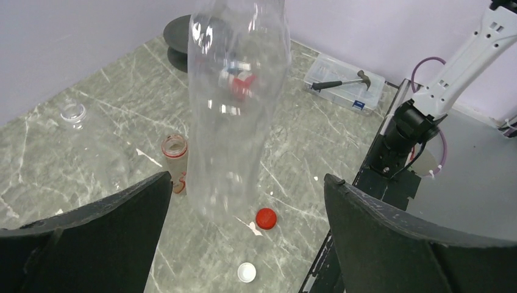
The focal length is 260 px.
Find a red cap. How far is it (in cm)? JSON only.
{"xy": [266, 216], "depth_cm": 50.5}
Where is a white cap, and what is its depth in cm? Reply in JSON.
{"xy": [246, 271], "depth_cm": 44.5}
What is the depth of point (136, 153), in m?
0.566
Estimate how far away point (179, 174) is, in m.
0.475
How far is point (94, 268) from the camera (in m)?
0.080
